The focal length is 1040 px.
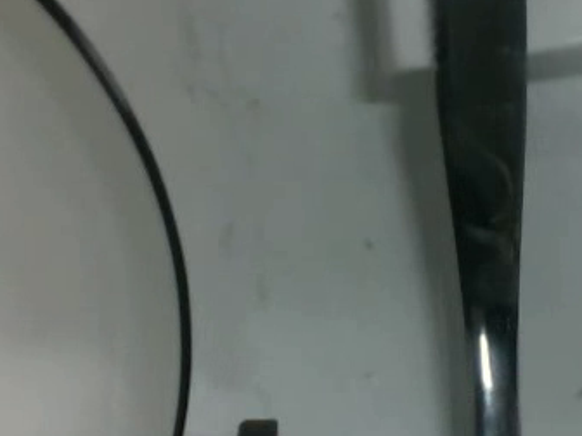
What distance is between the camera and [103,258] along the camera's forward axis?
0.687 feet

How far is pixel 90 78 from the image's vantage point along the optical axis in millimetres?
202

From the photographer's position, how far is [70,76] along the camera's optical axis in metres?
0.203

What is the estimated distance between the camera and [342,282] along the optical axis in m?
0.213

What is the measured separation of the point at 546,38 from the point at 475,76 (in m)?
0.014

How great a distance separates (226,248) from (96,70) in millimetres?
43

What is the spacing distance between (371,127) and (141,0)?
0.166ft

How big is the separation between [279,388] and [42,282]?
5.3 centimetres

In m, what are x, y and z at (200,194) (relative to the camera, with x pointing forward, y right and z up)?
(0.211, -0.018, 0.005)

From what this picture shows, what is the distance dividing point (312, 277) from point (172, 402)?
0.125 ft

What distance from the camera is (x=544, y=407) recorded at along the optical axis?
0.711ft

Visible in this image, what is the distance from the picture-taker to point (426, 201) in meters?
0.211

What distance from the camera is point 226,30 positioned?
206mm

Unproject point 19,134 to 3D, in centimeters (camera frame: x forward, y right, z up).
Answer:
(20.6, -5.2, 1.6)

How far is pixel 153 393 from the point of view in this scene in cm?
21.3

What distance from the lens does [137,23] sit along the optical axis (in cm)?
20.6

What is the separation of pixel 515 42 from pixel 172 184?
72mm

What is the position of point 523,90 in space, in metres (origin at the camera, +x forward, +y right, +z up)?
(0.197, 0.044, 0.024)
